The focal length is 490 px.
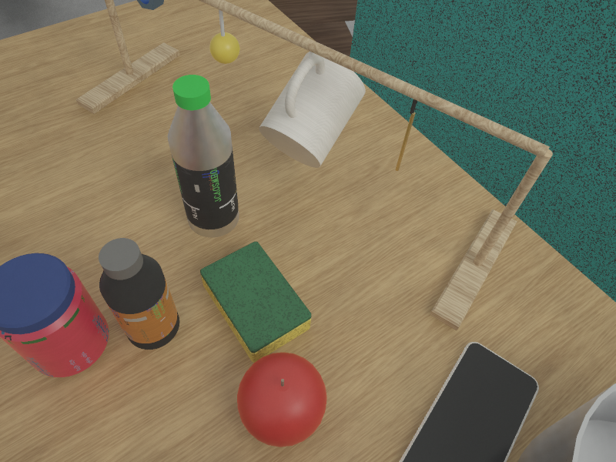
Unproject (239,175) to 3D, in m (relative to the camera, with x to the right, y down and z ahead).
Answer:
(-0.083, -0.066, 0.594)

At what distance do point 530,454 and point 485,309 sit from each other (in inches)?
5.76

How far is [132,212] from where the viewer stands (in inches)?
21.81

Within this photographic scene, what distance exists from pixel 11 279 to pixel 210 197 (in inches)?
7.20

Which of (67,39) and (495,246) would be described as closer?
(495,246)

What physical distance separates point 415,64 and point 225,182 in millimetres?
716

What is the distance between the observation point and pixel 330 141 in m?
0.516

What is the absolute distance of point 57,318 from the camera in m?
0.377

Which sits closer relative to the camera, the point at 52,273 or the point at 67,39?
the point at 52,273

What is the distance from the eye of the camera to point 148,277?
1.292 feet

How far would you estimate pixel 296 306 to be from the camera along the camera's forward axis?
464 millimetres

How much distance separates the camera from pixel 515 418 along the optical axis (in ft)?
1.428

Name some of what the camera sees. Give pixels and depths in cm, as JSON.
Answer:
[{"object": "mug", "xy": [313, 110], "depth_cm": 49.5}, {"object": "bottle", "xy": [138, 294], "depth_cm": 39.0}, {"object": "sponge", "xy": [256, 300], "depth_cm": 46.5}]

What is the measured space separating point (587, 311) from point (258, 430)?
14.11 inches

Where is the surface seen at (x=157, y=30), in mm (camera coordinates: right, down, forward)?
(-230, -307, 756)

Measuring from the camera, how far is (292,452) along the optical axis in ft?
1.370

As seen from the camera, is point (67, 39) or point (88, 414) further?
point (67, 39)

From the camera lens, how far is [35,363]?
41.1 centimetres
